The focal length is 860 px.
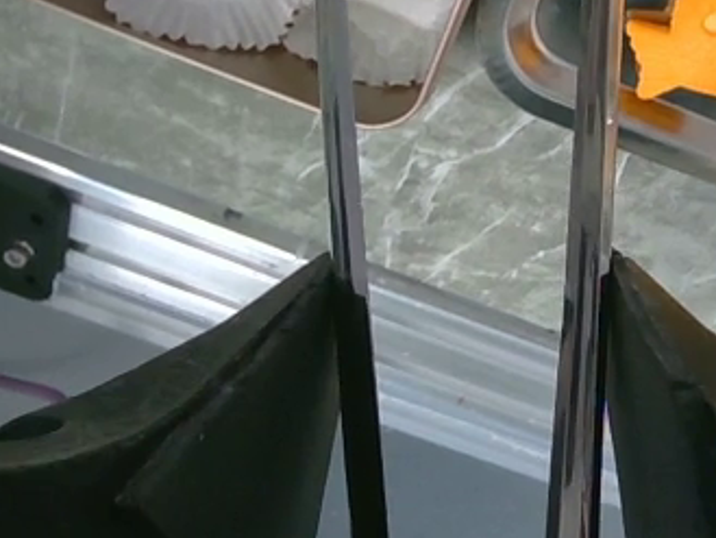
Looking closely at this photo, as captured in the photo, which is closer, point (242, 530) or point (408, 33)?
point (242, 530)

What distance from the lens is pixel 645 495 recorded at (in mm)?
101

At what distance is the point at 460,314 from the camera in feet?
1.313

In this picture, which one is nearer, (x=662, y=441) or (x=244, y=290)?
(x=662, y=441)

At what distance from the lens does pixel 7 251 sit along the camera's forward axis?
0.431 metres

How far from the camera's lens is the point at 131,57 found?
1.164 ft

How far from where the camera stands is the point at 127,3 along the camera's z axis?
0.280m

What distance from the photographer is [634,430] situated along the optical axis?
0.354 ft

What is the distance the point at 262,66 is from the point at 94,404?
0.701 ft

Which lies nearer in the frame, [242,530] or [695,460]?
[695,460]

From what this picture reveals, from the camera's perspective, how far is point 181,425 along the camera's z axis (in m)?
0.084

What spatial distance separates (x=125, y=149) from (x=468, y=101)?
0.154 metres

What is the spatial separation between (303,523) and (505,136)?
23.5 centimetres

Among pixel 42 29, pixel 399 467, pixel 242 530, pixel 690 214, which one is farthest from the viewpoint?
pixel 399 467

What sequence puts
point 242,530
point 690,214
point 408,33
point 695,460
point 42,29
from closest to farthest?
1. point 695,460
2. point 242,530
3. point 408,33
4. point 690,214
5. point 42,29

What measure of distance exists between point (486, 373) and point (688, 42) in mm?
201

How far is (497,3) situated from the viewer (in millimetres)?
286

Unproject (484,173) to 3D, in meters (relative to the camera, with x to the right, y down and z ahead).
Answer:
(0.051, -0.039, 0.346)

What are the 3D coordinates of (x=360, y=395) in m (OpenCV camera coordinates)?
(0.001, 0.020, 0.143)

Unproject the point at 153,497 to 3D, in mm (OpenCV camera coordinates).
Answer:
(-16, 18, 75)

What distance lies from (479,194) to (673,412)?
0.277 m

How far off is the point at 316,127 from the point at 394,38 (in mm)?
69

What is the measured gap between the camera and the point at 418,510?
0.502 m
